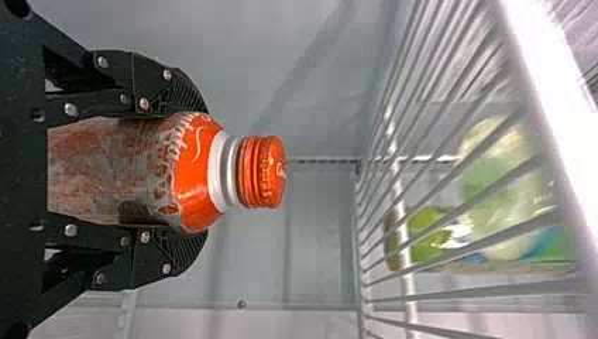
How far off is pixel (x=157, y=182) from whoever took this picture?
0.137 metres

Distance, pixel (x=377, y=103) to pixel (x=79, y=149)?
0.247 metres

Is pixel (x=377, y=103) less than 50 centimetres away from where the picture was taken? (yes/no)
yes

